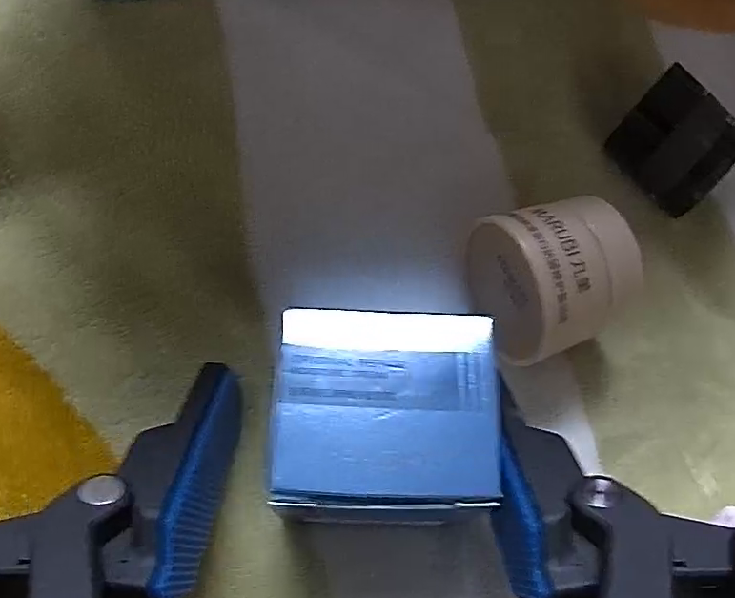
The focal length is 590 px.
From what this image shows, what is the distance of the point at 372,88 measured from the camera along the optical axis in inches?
5.71

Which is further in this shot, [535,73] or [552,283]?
[535,73]

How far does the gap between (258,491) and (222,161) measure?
0.075 m

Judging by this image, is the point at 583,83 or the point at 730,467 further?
the point at 583,83

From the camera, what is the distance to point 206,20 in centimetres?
13.8

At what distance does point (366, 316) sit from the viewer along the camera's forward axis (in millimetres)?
99

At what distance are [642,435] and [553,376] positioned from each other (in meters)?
0.028

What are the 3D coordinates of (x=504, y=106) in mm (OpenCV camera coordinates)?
(38, -52, 153)

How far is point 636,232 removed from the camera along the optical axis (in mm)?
150

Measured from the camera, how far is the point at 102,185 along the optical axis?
5.06 inches

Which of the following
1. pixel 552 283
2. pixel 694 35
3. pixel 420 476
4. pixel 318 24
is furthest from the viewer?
pixel 694 35

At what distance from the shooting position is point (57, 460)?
0.356 feet

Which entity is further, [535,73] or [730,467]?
[535,73]

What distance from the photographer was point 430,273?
137 millimetres

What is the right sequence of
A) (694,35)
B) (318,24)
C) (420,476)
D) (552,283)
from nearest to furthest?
1. (420,476)
2. (552,283)
3. (318,24)
4. (694,35)

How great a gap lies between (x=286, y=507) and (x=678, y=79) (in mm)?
144

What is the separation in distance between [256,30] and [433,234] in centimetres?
7.0

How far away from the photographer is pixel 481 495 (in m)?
0.089

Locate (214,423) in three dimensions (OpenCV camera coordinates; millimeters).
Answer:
(-27, 23, 102)

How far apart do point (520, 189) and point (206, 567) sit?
117 mm

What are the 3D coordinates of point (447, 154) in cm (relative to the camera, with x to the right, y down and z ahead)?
(2.1, -3.7, 14.6)

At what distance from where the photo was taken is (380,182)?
140 millimetres

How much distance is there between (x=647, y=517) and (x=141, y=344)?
10.4cm
